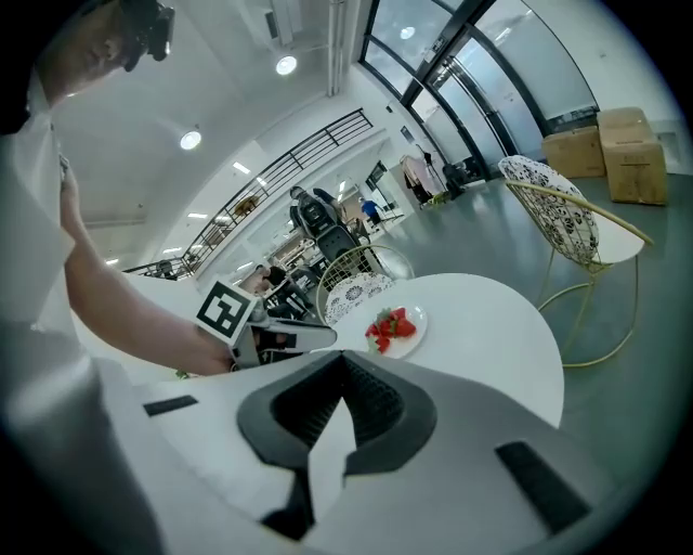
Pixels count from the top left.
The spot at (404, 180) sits 425.8 cm from the camera.
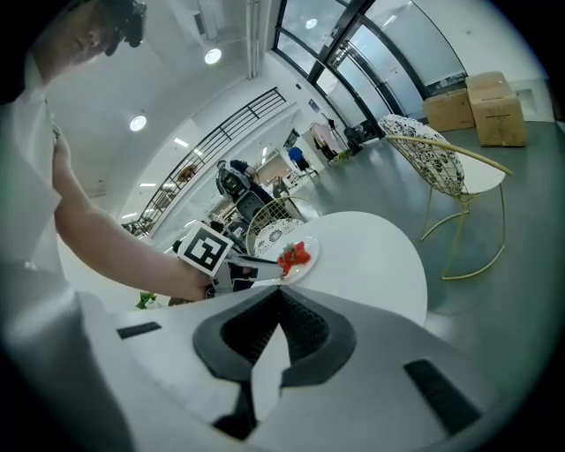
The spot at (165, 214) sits 412.7 cm from the camera.
